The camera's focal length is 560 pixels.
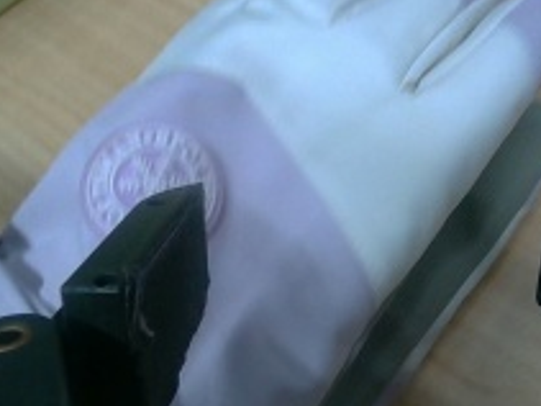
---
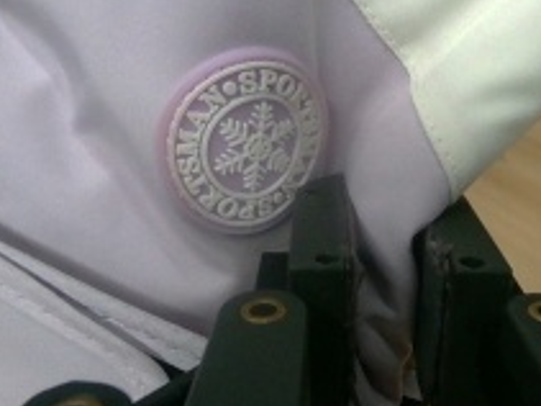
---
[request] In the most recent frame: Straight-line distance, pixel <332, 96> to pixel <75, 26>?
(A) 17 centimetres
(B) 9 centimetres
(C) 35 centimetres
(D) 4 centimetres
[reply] D
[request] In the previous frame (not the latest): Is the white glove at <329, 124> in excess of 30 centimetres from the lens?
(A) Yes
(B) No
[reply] B
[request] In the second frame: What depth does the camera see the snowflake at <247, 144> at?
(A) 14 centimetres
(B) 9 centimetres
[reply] B
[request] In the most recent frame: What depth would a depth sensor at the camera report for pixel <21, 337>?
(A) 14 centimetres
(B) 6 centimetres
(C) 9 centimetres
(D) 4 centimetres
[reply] C
